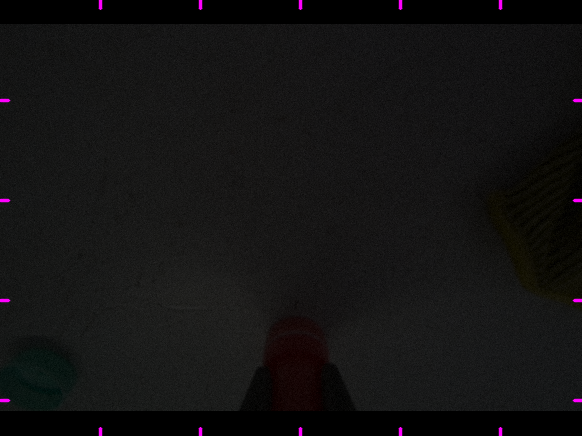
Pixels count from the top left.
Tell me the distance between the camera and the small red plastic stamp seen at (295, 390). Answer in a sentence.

The small red plastic stamp seen at (295, 390) sits about 8.3 cm away.

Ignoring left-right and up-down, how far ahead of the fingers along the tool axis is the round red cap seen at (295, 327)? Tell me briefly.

Roughly 1.3 cm.

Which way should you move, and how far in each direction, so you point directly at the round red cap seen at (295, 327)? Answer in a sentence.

Move 0.0 cm left and 1.2 cm up.

